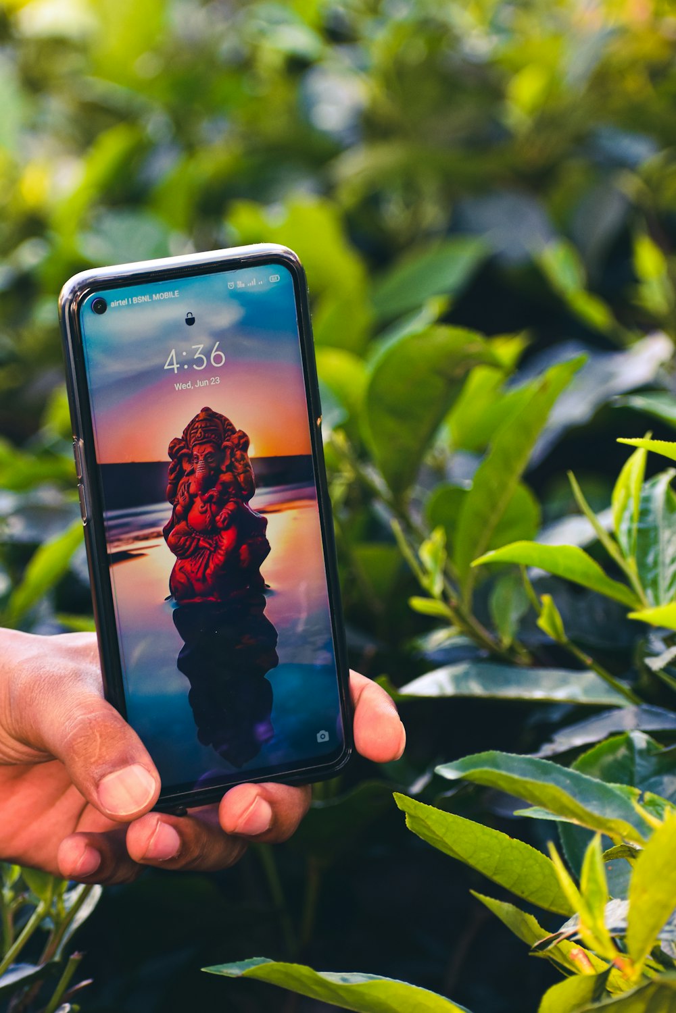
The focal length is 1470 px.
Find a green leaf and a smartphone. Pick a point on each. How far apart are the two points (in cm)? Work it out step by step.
Green leaf: pixel (505, 469), depth ≈ 46.3 cm
Smartphone: pixel (210, 516), depth ≈ 45.1 cm
Offset in the image plane ≈ 9.3 cm
Depth offset = 46.3 - 45.1 = 1.2 cm
Total distance = √(offset in the image plane² + depth offset²) = √(9.3² + 1.2²) = 9.4 cm
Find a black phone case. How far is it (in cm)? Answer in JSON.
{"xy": [95, 494], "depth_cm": 44.6}
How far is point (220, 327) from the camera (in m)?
0.45
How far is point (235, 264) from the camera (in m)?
0.45
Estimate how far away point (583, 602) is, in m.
0.49
